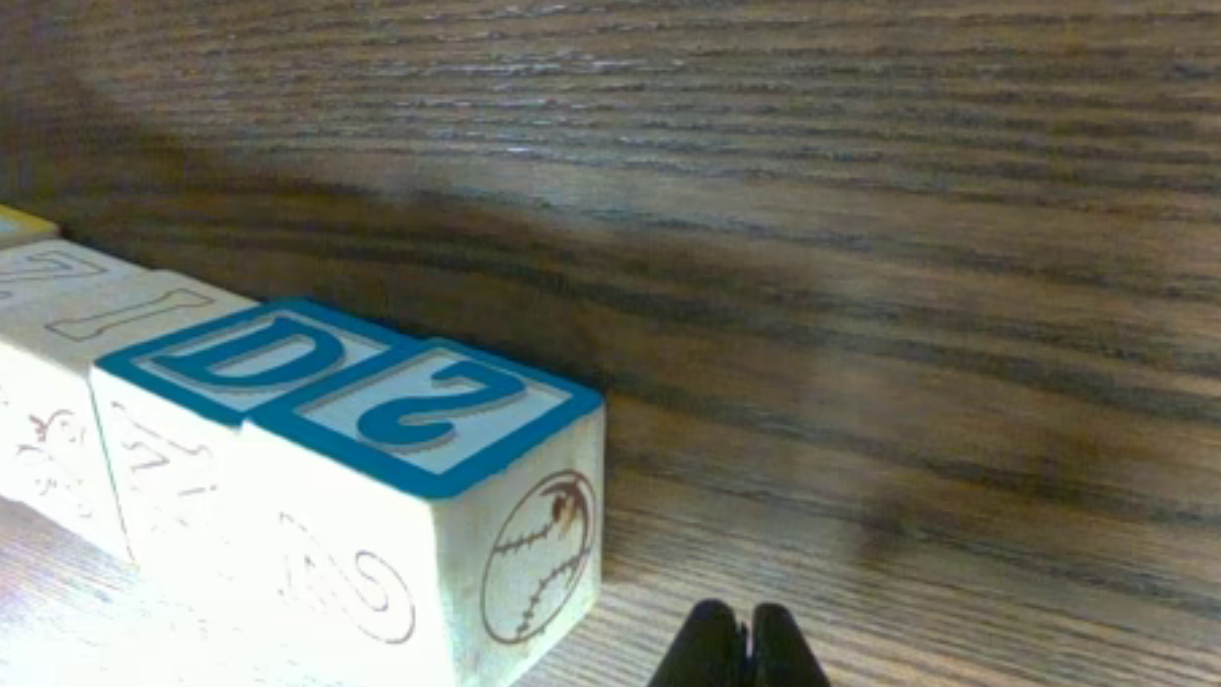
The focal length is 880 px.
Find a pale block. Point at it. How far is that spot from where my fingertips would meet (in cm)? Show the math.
Where the fingertips would meet: pixel (734, 647), depth ≈ 9.5 cm
Pale block: pixel (424, 462), depth ≈ 9.3 cm
Forward = object depth - fingertip depth = 9.3 - 9.5 = -0.2 cm
Right of the fingertips ≈ -3.3 cm
Down from the fingertips ≈ -2.0 cm
Distance = √(forward² + right² + down²) = √((-0.2)² + (-3.3)² + (-2.0)²) = 3.9 cm
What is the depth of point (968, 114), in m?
0.08
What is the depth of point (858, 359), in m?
0.09
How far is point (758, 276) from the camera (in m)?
0.10
